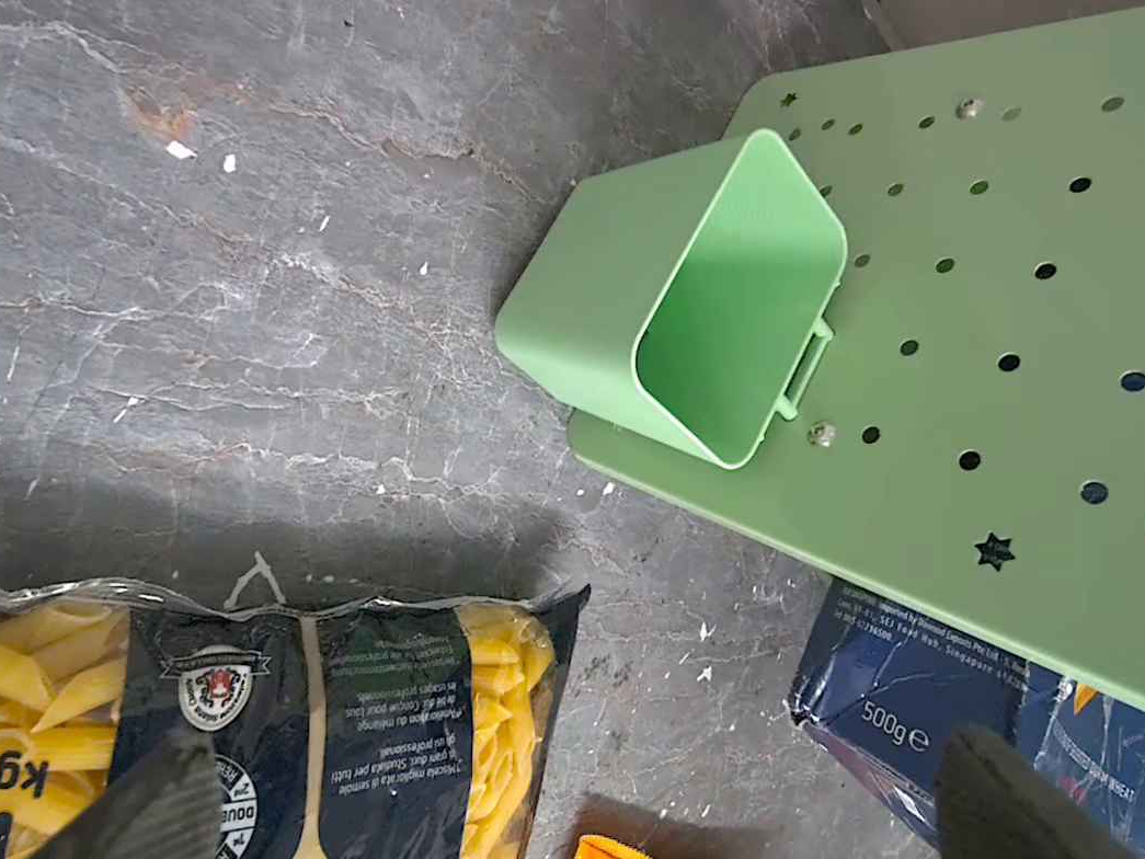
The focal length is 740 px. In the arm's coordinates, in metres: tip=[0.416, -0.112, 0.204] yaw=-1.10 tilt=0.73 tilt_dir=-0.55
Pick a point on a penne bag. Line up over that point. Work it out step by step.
Penne bag: pixel (375, 711)
Spot straight below the gripper: (225, 472)
Gap right in the picture ~ 0.030 m
Gap up in the picture ~ -0.067 m
Picture right, in the arm's axes = (cos(yaw), sin(yaw)) = (cos(-1.10), sin(-1.10)) = (0.454, -0.891)
Picture up, in the arm's axes = (-sin(yaw), cos(yaw)) = (0.891, 0.454)
Move = gap right * picture right + gap up * picture up = 0.030 * (0.454, -0.891) + (-0.067) * (0.891, 0.454) = (-0.046, -0.057) m
Target = tip + move = (0.416, -0.112) + (-0.046, -0.057) = (0.370, -0.169) m
Length of the move = sqrt((-0.046)**2 + (-0.057)**2) = 0.073 m
Lined up already (within 0.02 m)? 0.073 >= 0.02, so no
